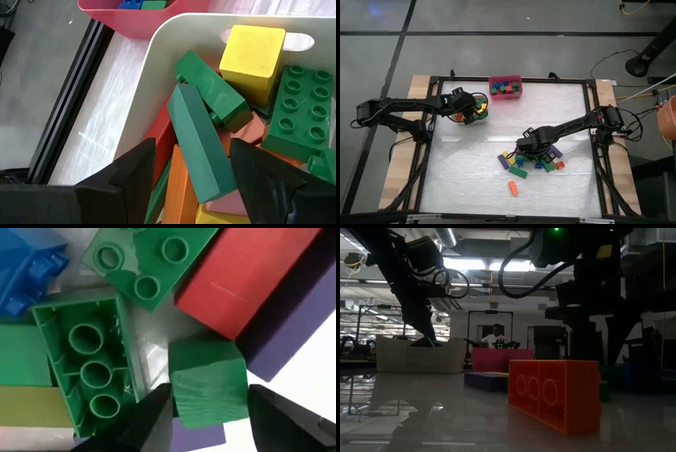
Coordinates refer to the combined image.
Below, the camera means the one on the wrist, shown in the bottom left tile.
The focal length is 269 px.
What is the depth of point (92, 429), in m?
0.123
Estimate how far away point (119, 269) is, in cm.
9.4
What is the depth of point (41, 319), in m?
0.097
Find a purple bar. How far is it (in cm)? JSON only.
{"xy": [331, 288], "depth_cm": 9.7}
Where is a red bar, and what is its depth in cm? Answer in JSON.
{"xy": [248, 267], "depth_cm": 9.9}
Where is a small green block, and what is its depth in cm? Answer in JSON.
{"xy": [207, 391], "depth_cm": 10.4}
